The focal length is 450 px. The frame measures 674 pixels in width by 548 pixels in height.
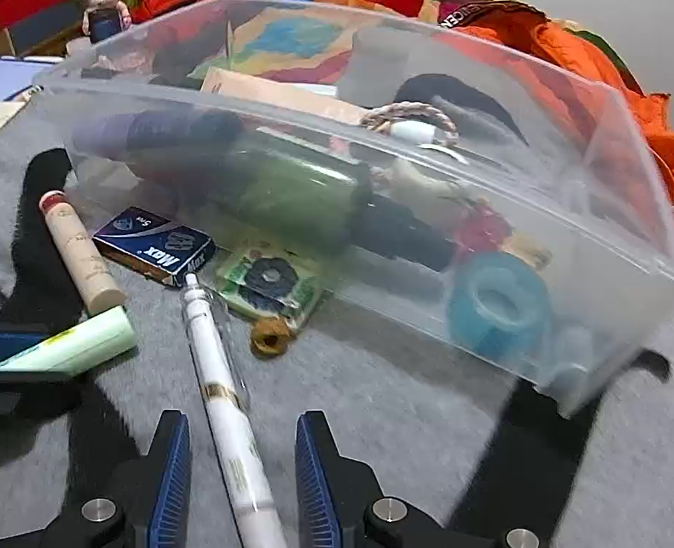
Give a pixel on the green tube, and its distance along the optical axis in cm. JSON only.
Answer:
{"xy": [84, 343], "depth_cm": 12.8}

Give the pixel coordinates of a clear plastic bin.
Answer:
[391,140]

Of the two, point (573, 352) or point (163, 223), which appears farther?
point (163, 223)

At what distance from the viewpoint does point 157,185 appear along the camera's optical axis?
6.82 inches

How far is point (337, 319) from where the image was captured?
0.167m

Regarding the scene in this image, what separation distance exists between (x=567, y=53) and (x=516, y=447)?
440 millimetres

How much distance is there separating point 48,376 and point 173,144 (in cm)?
9.3

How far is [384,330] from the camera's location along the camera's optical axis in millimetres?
167

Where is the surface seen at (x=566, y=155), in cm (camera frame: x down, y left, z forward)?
(-7.2, -14.2, 23.9)

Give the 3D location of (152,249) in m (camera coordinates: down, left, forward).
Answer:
(-0.011, 0.075, 0.171)

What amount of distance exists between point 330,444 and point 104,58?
20.7 centimetres

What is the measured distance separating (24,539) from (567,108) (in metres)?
0.292

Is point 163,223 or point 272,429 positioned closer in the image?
point 272,429

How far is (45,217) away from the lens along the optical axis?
6.85 inches

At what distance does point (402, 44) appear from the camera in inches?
9.37

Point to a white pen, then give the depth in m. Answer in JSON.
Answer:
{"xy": [236, 451], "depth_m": 0.116}

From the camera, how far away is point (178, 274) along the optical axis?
16.5 centimetres

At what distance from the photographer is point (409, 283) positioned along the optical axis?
0.505 ft

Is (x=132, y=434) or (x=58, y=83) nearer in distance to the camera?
(x=132, y=434)

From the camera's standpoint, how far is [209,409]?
0.413ft
